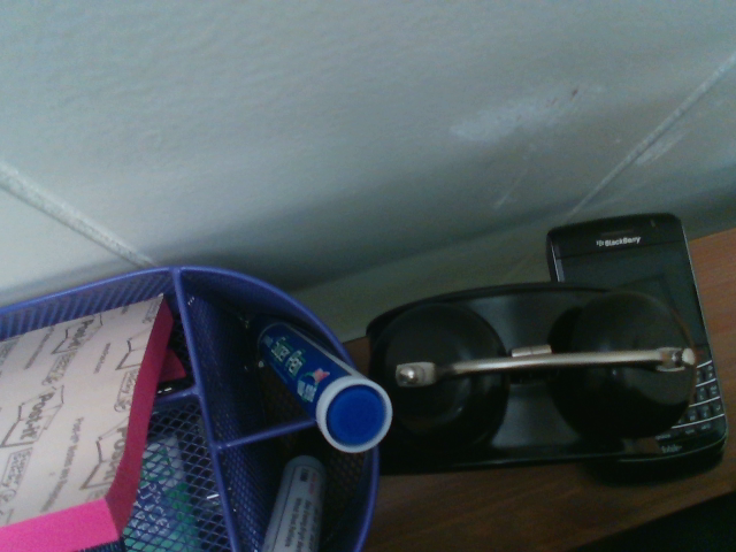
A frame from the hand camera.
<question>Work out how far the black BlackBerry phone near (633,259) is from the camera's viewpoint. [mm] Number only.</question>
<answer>302</answer>
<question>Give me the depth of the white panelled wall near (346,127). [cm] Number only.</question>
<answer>16.0</answer>
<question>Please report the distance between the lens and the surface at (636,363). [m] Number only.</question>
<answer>0.185</answer>
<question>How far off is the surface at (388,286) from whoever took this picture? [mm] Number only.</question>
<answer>385</answer>
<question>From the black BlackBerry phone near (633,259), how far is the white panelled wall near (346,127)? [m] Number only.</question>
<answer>0.187</answer>
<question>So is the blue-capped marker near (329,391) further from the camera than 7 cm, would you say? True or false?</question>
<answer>True</answer>
